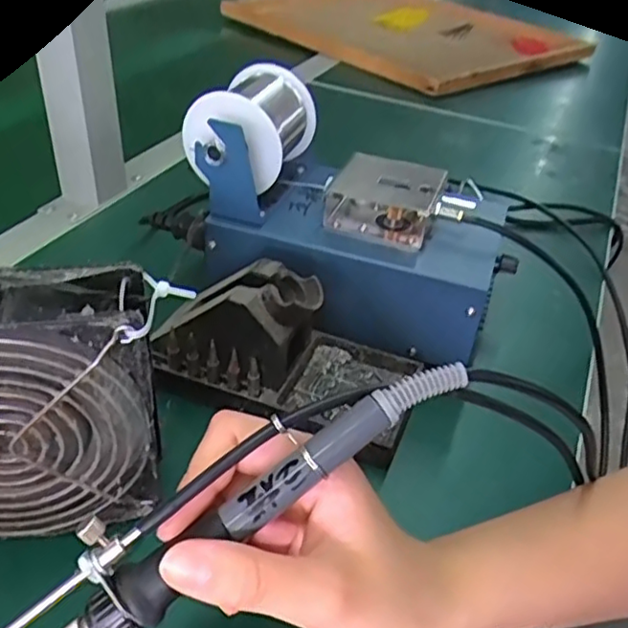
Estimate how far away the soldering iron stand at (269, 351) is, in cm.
37.2
